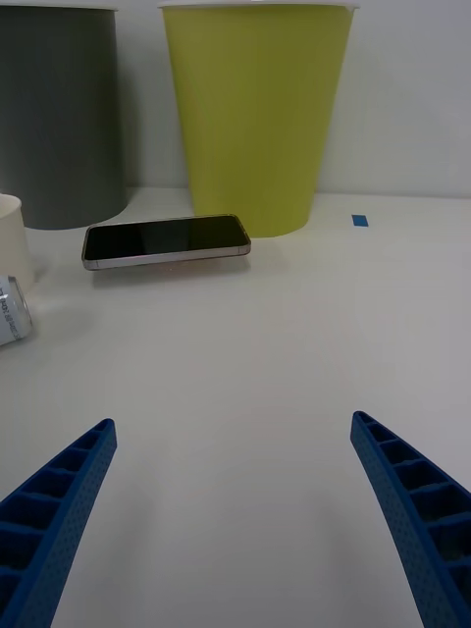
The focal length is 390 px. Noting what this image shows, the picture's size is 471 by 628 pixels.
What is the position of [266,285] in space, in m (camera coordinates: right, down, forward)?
(0.032, -0.030, 0.389)

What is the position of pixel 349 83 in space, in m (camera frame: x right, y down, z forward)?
(0.156, -0.312, 0.515)

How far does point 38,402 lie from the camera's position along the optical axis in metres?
0.266

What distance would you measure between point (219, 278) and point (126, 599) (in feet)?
0.928

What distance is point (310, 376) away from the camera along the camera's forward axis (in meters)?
0.287

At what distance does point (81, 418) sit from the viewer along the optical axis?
256 millimetres

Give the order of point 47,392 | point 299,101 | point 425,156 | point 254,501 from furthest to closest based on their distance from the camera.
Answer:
point 425,156, point 299,101, point 47,392, point 254,501

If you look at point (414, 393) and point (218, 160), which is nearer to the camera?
point (414, 393)

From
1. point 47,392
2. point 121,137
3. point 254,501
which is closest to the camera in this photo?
point 254,501

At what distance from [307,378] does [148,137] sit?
47.1 cm

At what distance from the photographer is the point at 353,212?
1.773 feet

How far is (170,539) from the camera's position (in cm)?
19.5

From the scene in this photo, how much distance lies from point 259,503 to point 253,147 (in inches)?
13.51

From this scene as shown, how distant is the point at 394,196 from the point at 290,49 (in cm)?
31.9

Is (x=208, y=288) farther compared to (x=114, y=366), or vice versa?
(x=208, y=288)

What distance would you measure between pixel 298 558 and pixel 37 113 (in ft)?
1.541

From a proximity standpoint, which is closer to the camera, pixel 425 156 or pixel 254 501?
pixel 254 501

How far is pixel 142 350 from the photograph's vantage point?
12.19 inches

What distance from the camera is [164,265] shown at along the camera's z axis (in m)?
0.419

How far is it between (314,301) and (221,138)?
20.0 centimetres

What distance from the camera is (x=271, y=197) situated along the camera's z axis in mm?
444

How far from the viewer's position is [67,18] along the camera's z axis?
369mm

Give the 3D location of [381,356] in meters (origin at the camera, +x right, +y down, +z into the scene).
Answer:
(0.117, 0.033, 0.305)
